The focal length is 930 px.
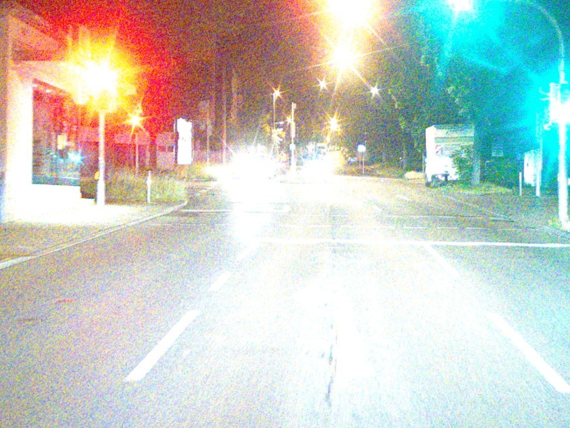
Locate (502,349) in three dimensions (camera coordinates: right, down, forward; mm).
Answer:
(1739, 1036, 7452)

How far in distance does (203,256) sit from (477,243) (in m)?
5.19

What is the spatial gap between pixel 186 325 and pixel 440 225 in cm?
1371

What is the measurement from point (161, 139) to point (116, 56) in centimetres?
4778

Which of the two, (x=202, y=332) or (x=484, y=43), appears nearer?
(x=202, y=332)

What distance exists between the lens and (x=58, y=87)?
889 inches

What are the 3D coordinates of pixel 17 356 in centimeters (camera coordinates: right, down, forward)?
(-200, 101, 728)

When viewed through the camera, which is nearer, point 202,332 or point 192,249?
point 202,332

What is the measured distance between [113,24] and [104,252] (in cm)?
1594

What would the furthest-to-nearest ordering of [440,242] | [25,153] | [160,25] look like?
[160,25]
[25,153]
[440,242]

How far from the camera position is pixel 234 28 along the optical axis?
33.2 metres

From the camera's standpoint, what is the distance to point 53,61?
19509 mm

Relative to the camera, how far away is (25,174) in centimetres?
2033

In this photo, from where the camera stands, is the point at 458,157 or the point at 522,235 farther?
the point at 458,157

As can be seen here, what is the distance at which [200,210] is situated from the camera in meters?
26.2

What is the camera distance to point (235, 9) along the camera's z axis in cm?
3163

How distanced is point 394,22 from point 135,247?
140 feet

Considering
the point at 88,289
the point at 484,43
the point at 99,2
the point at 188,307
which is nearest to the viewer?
the point at 188,307

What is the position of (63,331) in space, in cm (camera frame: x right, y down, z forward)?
(-190, 96, 830)

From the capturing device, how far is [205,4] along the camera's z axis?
1094 inches

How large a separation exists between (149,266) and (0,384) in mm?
6648

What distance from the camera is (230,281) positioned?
11.4 meters

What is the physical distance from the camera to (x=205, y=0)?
2792cm
